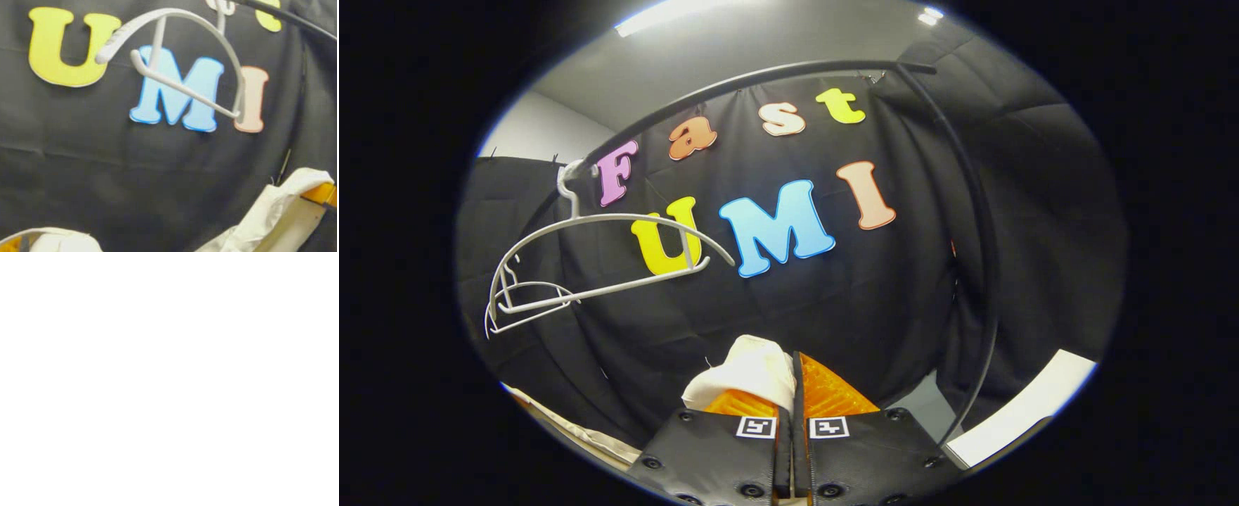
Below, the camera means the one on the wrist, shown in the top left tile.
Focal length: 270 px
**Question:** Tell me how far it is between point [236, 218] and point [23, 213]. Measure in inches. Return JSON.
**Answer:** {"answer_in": 40.0}

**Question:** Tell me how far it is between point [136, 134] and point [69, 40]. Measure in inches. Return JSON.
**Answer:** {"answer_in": 18.3}

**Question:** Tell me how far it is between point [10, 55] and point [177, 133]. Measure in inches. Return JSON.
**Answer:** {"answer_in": 27.8}

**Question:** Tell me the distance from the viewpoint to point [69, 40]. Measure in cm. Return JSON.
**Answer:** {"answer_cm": 86.6}

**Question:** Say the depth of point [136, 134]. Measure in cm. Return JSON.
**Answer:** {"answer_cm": 95.3}

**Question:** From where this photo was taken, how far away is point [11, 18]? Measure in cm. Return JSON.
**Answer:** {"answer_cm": 76.3}

